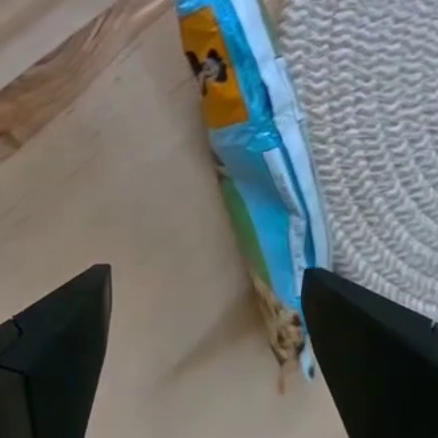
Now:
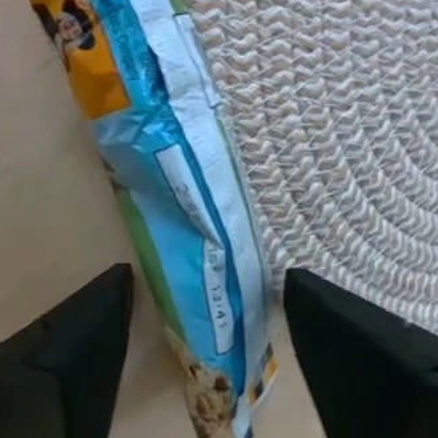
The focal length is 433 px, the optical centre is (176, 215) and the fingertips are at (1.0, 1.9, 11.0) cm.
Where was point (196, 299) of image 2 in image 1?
[282, 256]
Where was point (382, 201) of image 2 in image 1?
[422, 199]
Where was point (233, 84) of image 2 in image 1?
[310, 105]
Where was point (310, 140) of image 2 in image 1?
[366, 148]
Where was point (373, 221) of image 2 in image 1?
[413, 214]
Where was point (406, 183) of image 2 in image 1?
out of view
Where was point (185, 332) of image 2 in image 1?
[272, 281]
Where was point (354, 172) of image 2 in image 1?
[399, 174]
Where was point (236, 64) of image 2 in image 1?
[312, 90]
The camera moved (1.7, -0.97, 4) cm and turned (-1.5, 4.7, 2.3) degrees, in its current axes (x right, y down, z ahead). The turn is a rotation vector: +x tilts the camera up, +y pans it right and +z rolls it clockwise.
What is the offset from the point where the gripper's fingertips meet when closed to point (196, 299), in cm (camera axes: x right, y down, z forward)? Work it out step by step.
Match in image 1: (282, 256)
Lens distortion: small
Corrected for the turn = (282, 256) rotated by (1.5, -4.7, -2.3) degrees = (246, 241)
Parallax in y = 241 - 299 = -58 px
Pixels from centre = 241 - 215 = 26 px
Depth = (focal length * move down - pixels from centre * move ahead) / parallax = (433 * (-0.97) - 26 * 4) / (-58) = (-420.01 - 104) / (-58) = -524.01 / (-58) = 9.0 cm
Right of the camera = (x - centre x) * depth / focal length = (196 - 176) * 9.0 / 433 = 0.4 cm
Down from the camera = (y - centre y) * depth / focal length = (299 - 215) * 9.0 / 433 = 1.7 cm
Offset = (right, down, depth) - fingertips = (0.4, 1.7, 9.0) - (1.0, 1.9, 11.0) = (-0.6, -0.2, -2.0) cm
Between the fingers? yes
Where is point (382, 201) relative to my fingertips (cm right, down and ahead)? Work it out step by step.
Match in image 1: (422, 199)
Lens distortion: small
Corrected for the turn = (422, 199) rotated by (1.5, -4.7, -2.3) degrees = (376, 180)
Parallax in y = 180 - 201 = -21 px
Pixels from centre = 180 - 215 = -35 px
Depth = (focal length * move down - pixels from centre * move ahead) / parallax = (433 * (-0.97) - (-35) * 4) / (-21) = (-420.01 - (-140)) / (-21) = -280.01 / (-21) = 13.3 cm
Right of the camera = (x - centre x) * depth / focal length = (382 - 176) * 13.3 / 433 = 6.3 cm
Down from the camera = (y - centre y) * depth / focal length = (201 - 215) * 13.3 / 433 = -0.4 cm
Offset = (right, down, depth) - fingertips = (6.3, -0.4, 13.3) - (1.0, 1.9, 11.0) = (5.3, -2.3, 2.3) cm
Between the fingers? no
